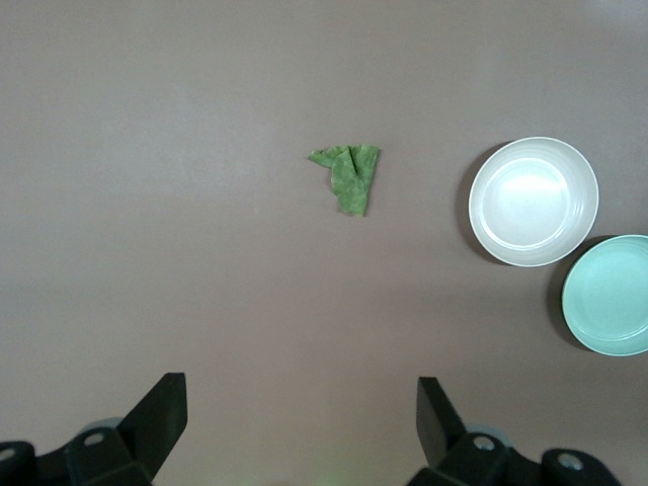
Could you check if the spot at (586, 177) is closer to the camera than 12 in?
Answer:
no
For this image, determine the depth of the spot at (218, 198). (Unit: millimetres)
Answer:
626
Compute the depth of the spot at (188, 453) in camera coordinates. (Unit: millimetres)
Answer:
688
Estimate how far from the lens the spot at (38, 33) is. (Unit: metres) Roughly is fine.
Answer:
0.59
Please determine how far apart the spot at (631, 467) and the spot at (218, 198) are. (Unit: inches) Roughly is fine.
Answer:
33
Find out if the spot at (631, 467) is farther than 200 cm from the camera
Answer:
no
